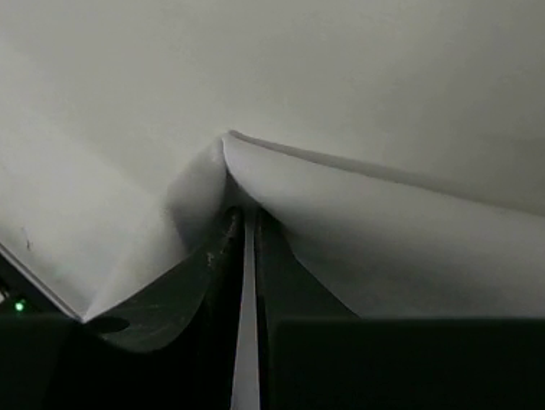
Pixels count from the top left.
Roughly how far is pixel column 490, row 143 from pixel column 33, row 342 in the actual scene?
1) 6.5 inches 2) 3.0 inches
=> 2)
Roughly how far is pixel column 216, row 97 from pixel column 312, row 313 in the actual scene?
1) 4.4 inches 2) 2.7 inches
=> 2)
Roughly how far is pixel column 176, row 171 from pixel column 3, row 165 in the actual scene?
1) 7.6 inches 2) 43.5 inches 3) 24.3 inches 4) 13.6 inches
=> 1)
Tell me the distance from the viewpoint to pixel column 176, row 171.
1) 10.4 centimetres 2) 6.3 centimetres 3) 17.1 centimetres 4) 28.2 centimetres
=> 3)
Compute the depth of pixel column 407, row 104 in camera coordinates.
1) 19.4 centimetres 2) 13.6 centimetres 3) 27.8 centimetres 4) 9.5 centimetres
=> 4)
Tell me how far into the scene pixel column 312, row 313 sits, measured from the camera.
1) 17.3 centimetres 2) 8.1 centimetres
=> 2)
